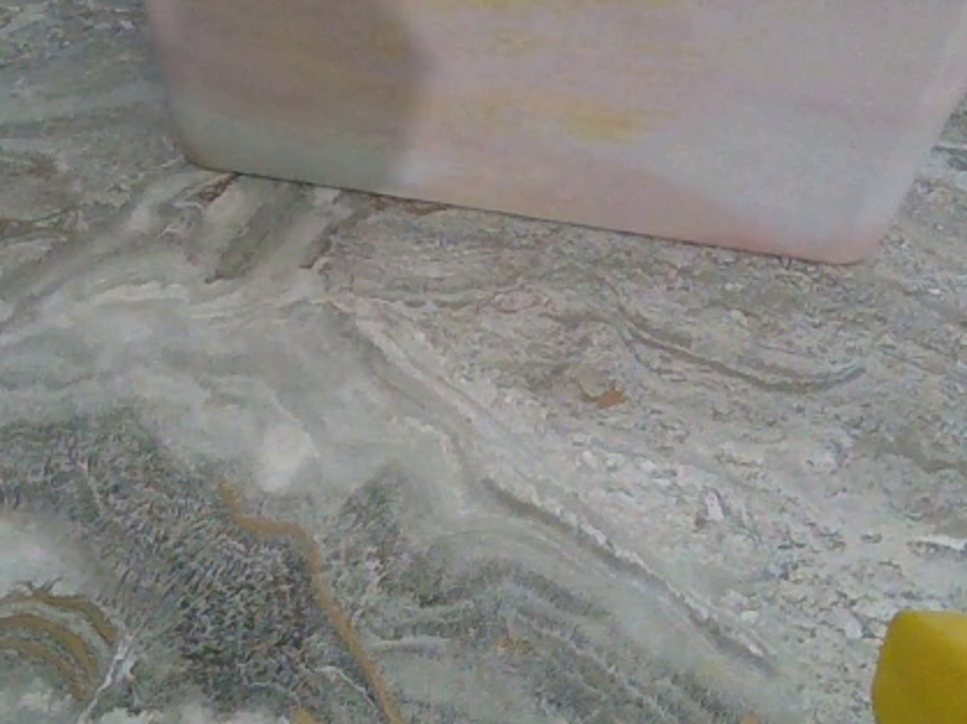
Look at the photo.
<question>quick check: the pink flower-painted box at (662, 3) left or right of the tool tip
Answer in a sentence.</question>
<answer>Aligning the TCP with the pink flower-painted box requires a shift to the right.</answer>
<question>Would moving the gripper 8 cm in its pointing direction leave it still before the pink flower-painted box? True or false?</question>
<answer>true</answer>
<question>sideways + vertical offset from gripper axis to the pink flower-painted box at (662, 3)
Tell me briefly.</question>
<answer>Move 4.3 cm to the right and 5.3 cm up.</answer>
